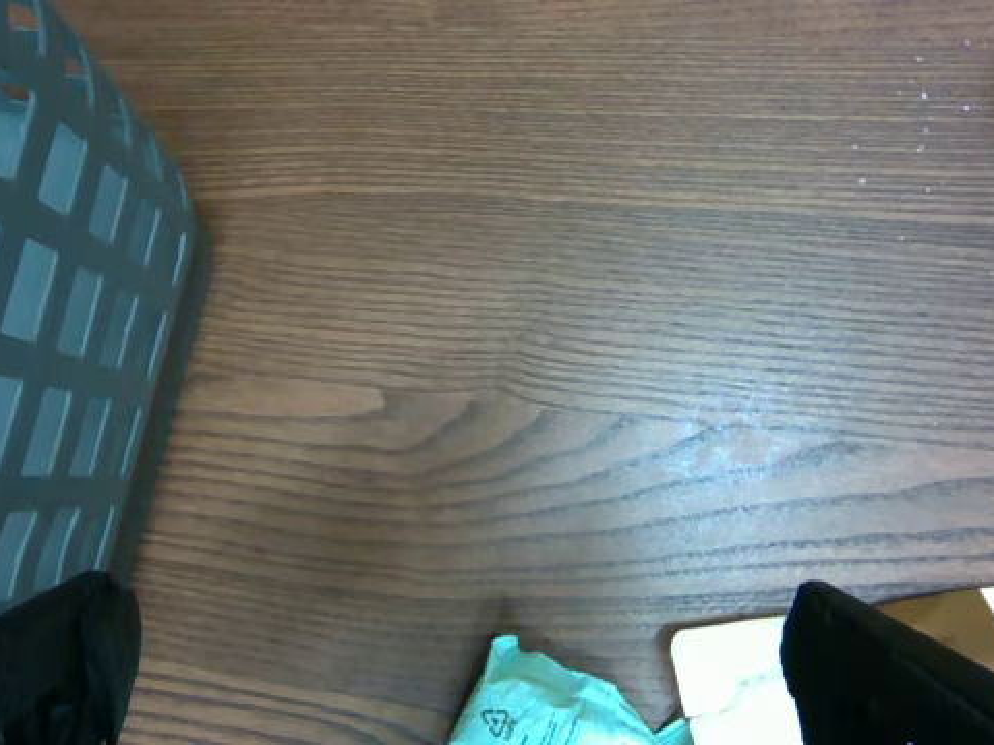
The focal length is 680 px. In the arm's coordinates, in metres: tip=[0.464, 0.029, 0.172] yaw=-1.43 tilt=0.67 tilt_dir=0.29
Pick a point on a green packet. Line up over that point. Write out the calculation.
Green packet: pixel (539, 704)
Going straight down, the gripper lands at: (505, 548)
Gap right in the picture ~ 0.013 m
Gap up in the picture ~ -0.052 m
Picture right, in the arm's axes = (cos(yaw), sin(yaw)) = (cos(-1.43), sin(-1.43)) = (0.140, -0.990)
Picture up, in the arm's axes = (-sin(yaw), cos(yaw)) = (0.990, 0.140)
Move = gap right * picture right + gap up * picture up = 0.013 * (0.140, -0.990) + (-0.052) * (0.990, 0.140) = (-0.050, -0.020) m
Goal = tip + move = (0.464, 0.029) + (-0.050, -0.020) = (0.414, 0.009) m
Distance to move = sqrt((-0.050)**2 + (-0.020)**2) = 0.054 m
Already lined up (within 0.02 m)? 0.054 >= 0.02, so no
